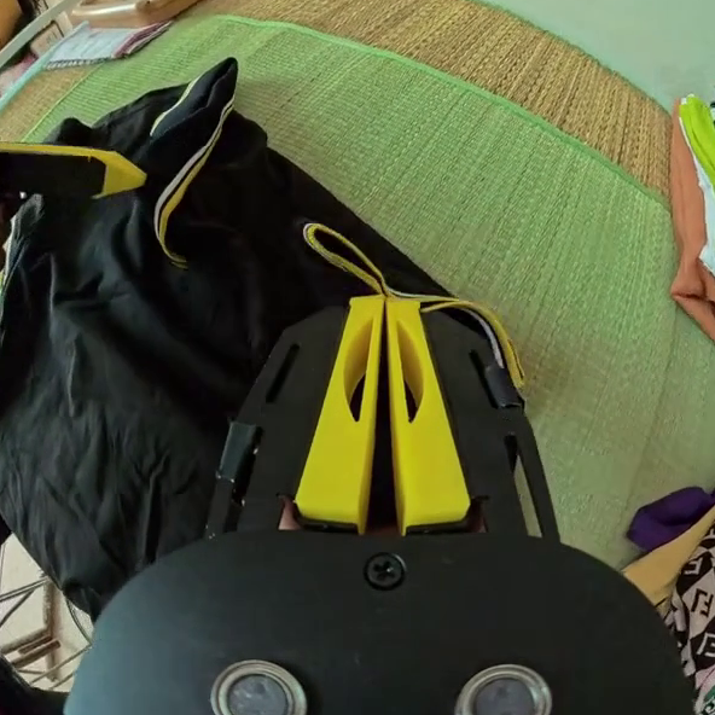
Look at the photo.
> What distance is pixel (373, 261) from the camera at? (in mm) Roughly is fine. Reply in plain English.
It's roughly 270 mm from the lens.
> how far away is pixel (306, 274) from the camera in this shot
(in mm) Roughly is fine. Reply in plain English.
Estimated at 270 mm.
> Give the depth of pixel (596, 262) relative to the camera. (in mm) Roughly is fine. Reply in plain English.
Roughly 274 mm.
